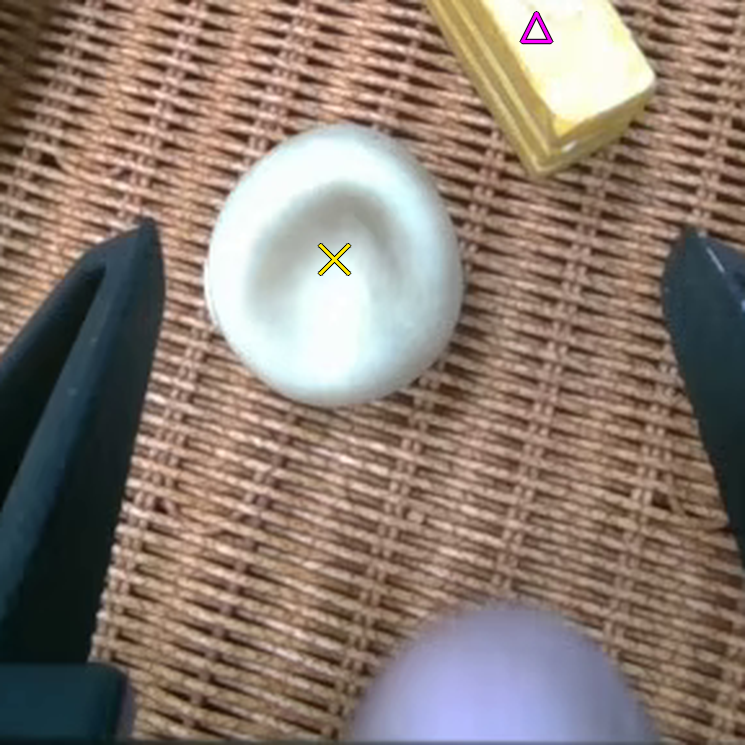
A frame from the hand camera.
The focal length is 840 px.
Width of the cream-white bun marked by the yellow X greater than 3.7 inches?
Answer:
No.
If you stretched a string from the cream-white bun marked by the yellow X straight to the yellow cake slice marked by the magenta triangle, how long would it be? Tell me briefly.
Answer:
Looks like 2.7 inches.
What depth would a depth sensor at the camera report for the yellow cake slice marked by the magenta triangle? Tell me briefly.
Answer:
Somewhere near 7.3 inches.
